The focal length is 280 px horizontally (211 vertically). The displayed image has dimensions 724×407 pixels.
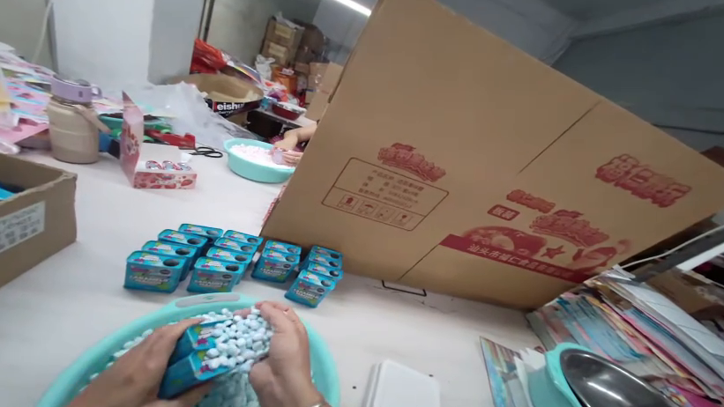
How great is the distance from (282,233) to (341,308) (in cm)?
27.5

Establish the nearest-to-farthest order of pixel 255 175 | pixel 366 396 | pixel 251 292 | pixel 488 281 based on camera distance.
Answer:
pixel 366 396
pixel 251 292
pixel 488 281
pixel 255 175

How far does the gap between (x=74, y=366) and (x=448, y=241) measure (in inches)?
27.21

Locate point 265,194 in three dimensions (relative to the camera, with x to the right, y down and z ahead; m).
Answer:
(-0.345, -0.039, 0.982)

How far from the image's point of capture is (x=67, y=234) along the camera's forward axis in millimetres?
489

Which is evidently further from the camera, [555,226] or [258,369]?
[555,226]

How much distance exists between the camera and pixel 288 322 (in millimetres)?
310

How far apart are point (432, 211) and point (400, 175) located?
149 mm

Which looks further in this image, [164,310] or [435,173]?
[435,173]

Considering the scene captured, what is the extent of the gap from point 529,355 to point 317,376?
0.608 metres

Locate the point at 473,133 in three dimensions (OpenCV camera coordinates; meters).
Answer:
(0.204, -0.169, 0.516)

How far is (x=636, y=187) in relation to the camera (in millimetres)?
624

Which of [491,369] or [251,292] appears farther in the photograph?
[491,369]

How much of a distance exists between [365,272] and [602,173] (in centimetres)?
62.4

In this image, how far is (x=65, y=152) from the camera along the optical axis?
716 millimetres

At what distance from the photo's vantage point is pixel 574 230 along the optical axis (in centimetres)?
70.1

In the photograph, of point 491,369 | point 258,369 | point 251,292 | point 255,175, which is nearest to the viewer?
point 258,369

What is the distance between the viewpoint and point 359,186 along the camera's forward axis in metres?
0.582

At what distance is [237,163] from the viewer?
1.016 meters

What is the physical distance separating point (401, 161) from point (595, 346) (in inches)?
32.83

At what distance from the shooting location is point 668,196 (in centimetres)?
65.1

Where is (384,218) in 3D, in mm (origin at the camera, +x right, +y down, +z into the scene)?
(52, 49, 645)

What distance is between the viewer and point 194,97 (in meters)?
1.181
